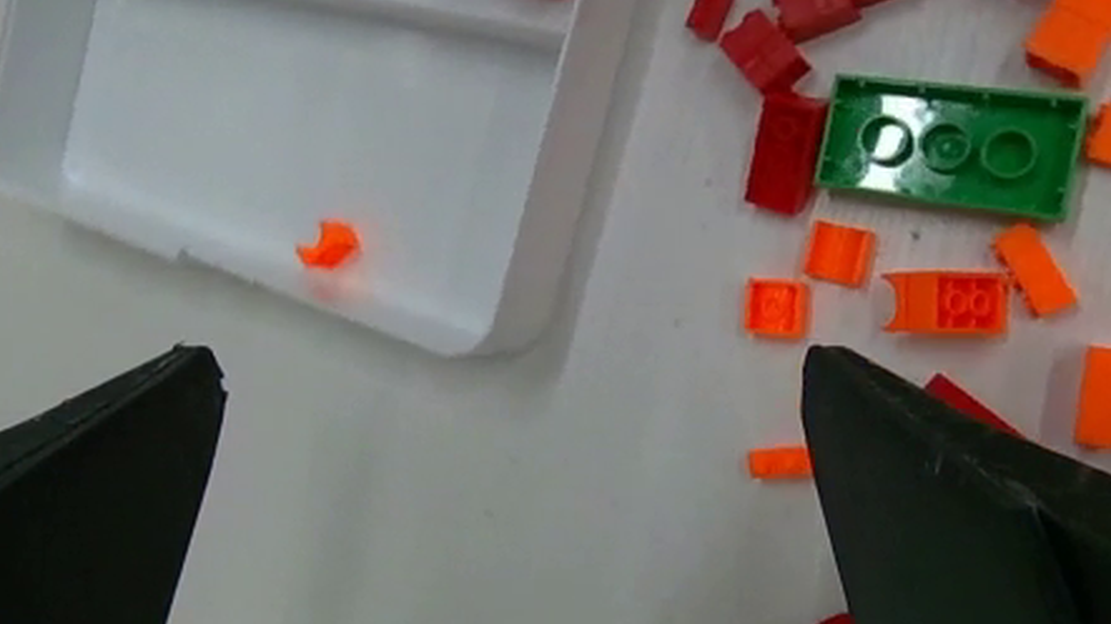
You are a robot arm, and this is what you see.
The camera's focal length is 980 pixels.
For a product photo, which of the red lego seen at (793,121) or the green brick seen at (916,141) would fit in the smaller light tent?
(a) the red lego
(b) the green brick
a
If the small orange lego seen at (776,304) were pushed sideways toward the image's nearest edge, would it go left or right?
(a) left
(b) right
b
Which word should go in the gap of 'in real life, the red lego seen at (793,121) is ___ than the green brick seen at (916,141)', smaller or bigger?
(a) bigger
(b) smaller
b
